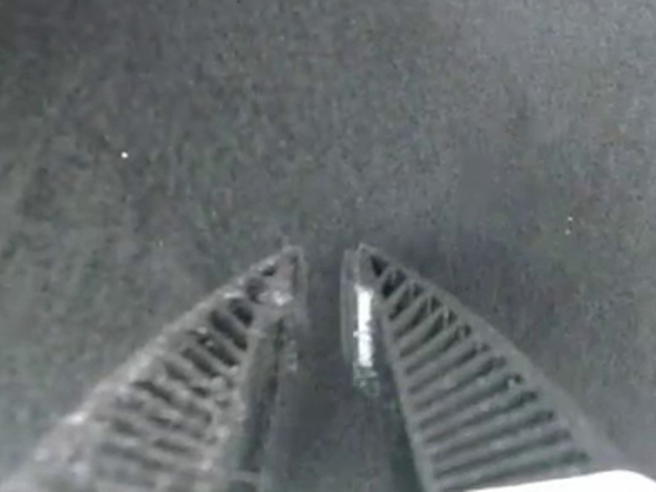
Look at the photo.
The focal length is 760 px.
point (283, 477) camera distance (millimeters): 150
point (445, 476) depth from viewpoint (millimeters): 89
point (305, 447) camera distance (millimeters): 151
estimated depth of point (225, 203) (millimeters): 150
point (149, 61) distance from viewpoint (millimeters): 147
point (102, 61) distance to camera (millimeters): 145
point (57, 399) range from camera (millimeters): 140
